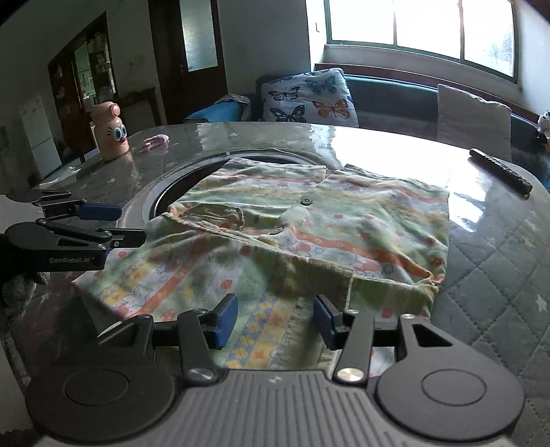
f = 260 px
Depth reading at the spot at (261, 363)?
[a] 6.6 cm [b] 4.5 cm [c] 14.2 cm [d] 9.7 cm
c
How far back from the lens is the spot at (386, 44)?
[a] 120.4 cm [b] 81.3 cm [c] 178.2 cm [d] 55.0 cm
c
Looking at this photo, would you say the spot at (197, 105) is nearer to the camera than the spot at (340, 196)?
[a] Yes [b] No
b
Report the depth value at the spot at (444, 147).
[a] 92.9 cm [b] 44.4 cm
b
